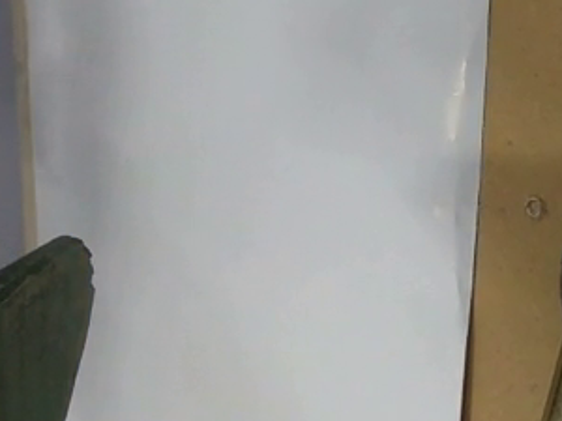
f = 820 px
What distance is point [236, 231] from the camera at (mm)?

About 260 mm from the camera.

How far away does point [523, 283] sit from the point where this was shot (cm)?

Its depth is about 16.6 cm.

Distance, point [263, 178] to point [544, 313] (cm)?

Looks like 10.4 cm.

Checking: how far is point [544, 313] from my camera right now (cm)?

It's 16.2 cm away.

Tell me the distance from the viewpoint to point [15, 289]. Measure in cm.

It's 11.9 cm away.

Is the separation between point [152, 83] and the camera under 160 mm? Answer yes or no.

no

